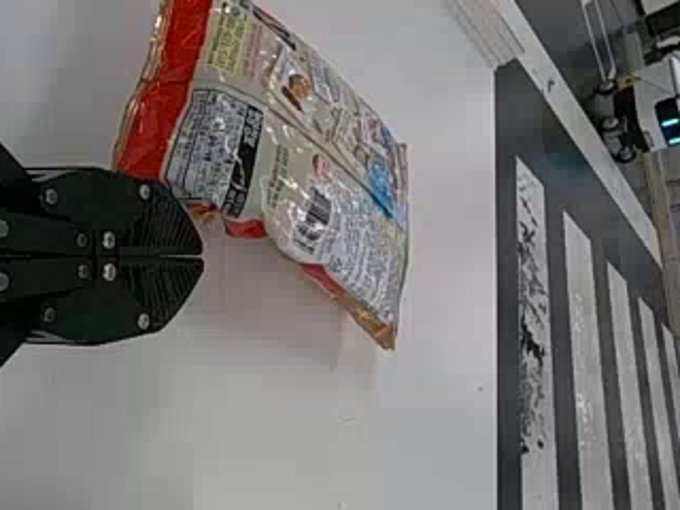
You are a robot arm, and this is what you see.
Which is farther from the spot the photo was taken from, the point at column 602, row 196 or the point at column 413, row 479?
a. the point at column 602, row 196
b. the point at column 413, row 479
a
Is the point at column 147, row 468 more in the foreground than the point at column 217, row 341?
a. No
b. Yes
b
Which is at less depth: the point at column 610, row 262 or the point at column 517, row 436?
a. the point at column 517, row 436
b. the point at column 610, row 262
a
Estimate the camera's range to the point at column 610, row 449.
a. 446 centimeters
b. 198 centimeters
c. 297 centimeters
c
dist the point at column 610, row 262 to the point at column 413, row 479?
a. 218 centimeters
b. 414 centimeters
b
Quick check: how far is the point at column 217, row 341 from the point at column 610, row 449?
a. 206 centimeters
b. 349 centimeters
b
